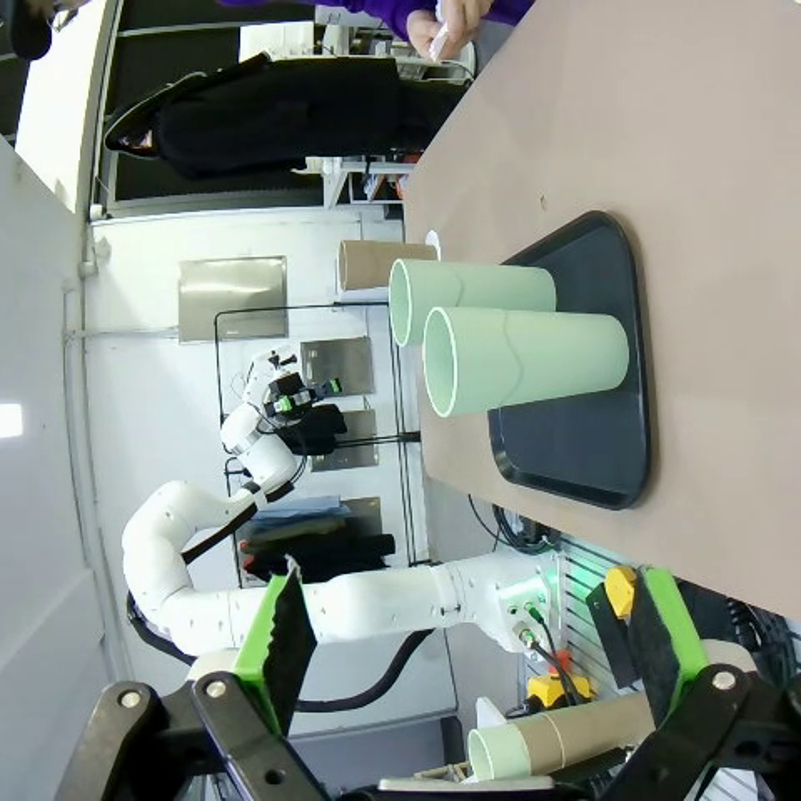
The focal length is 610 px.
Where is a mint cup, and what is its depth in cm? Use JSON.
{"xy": [489, 357], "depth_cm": 44.5}
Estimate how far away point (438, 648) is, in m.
4.41
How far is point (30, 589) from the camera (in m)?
2.67
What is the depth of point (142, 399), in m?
3.87
